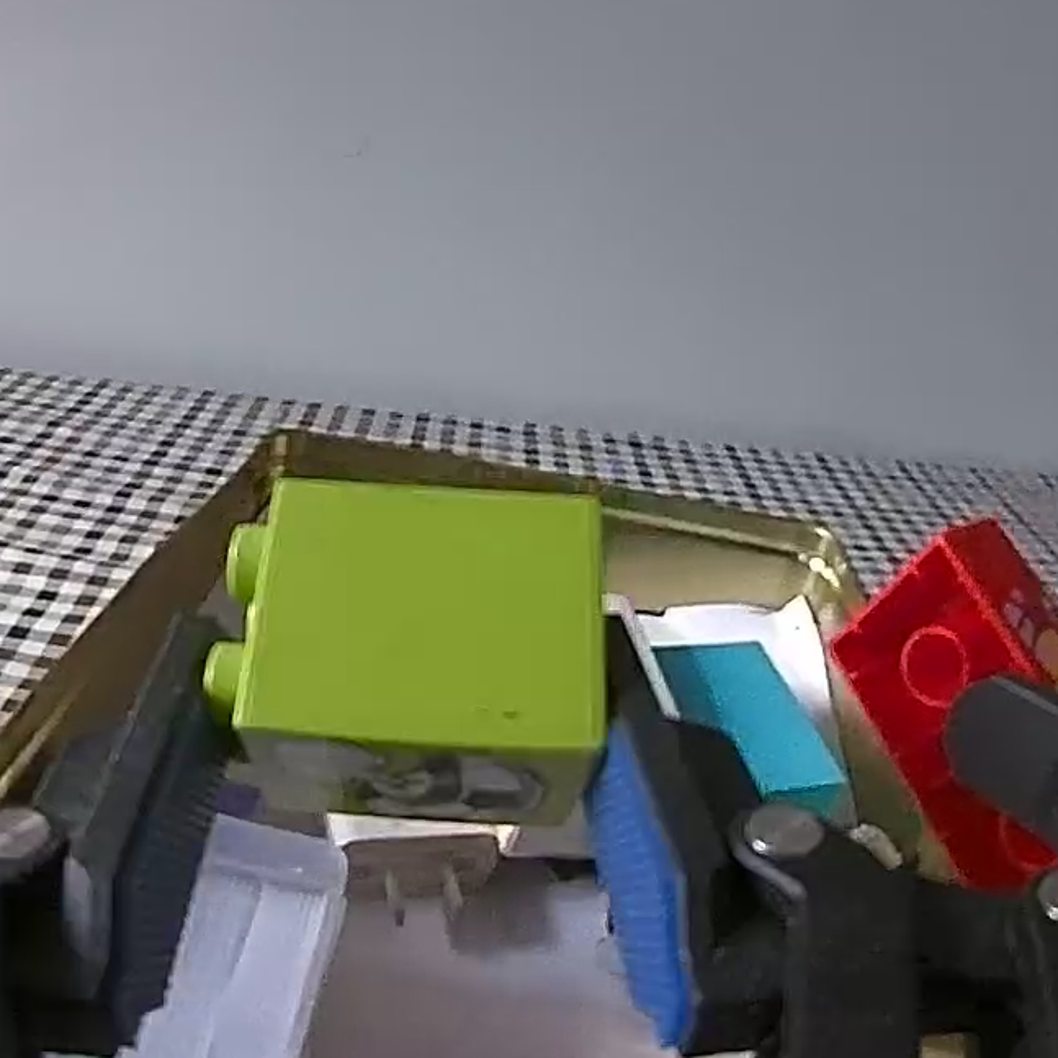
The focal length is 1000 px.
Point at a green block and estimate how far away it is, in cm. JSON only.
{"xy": [421, 663], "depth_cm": 10.2}
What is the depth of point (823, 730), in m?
0.26
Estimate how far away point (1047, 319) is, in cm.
51.9
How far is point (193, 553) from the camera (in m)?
0.28
